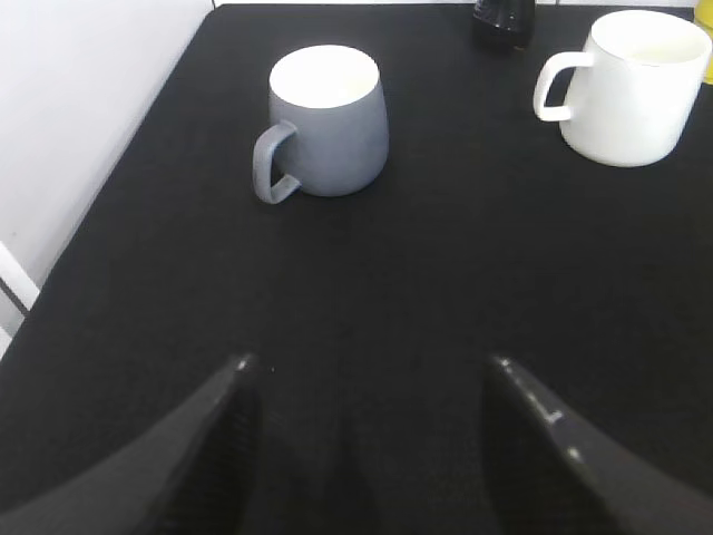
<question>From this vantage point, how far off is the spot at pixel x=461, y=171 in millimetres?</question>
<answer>418</answer>
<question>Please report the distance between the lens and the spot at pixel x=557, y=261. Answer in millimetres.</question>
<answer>354</answer>
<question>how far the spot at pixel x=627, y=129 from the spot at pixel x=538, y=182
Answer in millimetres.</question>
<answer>73</answer>
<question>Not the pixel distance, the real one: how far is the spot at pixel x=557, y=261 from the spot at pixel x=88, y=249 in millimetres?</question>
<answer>313</answer>
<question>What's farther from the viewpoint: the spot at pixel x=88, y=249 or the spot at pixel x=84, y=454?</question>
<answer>spot at pixel x=88, y=249</answer>
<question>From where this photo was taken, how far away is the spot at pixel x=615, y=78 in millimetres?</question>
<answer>386</answer>
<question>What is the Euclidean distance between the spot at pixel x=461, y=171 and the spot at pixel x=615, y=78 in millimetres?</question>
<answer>121</answer>
